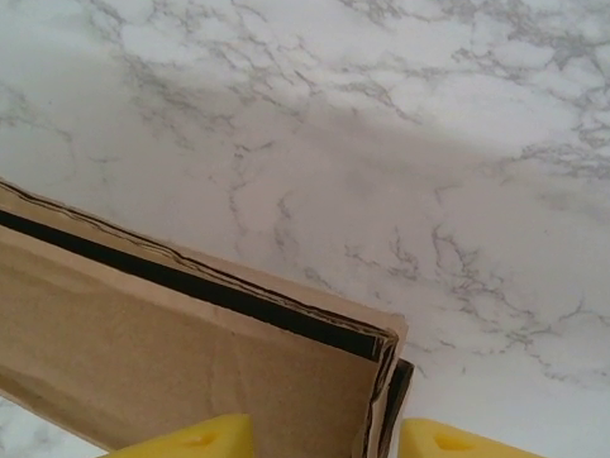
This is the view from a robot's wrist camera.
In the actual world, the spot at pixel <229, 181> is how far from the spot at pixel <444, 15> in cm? 19.9 centimeters.
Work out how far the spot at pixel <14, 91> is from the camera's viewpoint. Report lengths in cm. 41.3 centimeters.
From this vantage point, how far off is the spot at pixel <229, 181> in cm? 34.6 centimeters.
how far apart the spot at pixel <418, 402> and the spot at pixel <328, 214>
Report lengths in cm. 12.8 centimeters.
